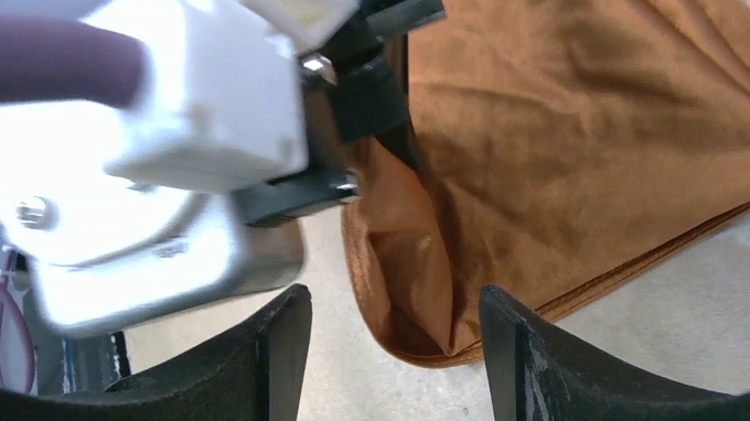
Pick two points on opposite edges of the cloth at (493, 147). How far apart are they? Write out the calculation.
True span ≈ 18.2 cm
Edge pixels: (343, 234), (744, 5)
Span in pixels = √((744 - 343)² + (234 - 5)²) = 462 px
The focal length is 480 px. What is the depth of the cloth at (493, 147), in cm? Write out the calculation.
Distance from the camera = focal length · true span / span in pixels = 480 · 18.2 / 462 = 18.9 cm
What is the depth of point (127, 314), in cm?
7.2
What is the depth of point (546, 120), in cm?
22.2
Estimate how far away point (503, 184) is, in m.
0.23
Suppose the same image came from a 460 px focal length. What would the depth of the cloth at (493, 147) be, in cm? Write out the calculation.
Distance from the camera = focal length · true span / span in pixels = 460 · 18.2 / 462 = 18.1 cm
